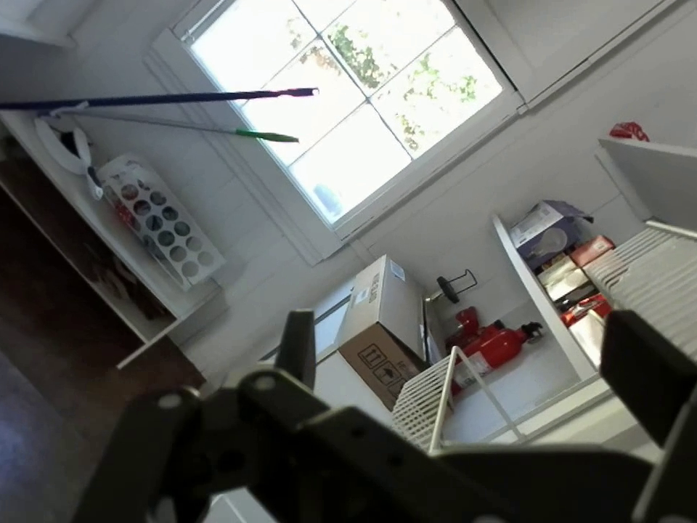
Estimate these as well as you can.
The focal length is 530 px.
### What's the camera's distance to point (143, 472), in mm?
about 89 mm

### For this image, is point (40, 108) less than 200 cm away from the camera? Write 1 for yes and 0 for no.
1

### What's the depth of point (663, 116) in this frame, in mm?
about 1369 mm

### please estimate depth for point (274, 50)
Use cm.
about 151.6 cm

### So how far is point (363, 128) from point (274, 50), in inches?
about 13.1 in

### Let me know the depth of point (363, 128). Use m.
about 1.528 m

